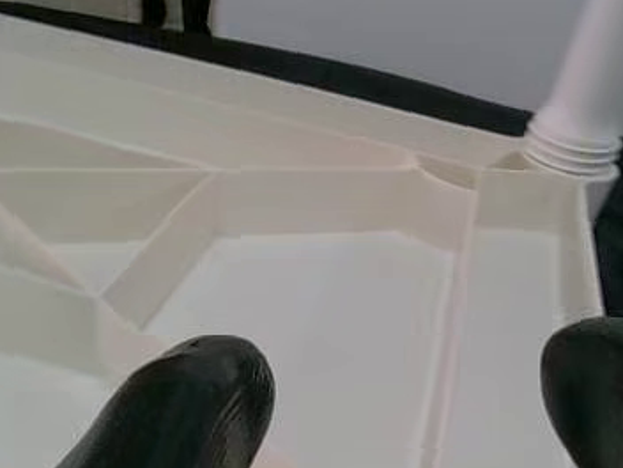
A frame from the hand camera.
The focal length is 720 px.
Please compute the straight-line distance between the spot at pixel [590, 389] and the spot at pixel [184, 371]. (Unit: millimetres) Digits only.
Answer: 48
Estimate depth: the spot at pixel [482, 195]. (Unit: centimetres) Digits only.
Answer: 29.4
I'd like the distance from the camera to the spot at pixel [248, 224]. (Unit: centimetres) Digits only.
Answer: 26.5
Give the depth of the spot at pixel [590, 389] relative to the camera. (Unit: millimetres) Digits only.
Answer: 84
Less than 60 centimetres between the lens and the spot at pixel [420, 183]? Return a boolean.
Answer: true
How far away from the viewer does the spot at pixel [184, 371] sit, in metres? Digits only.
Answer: 0.080
